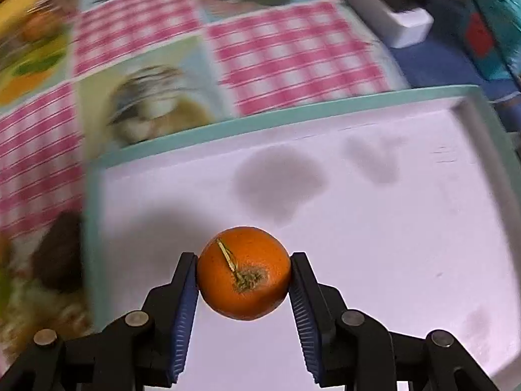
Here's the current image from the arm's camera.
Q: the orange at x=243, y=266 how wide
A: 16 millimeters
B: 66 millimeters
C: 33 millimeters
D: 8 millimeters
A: C
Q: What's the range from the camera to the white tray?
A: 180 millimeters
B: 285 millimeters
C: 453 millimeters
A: A
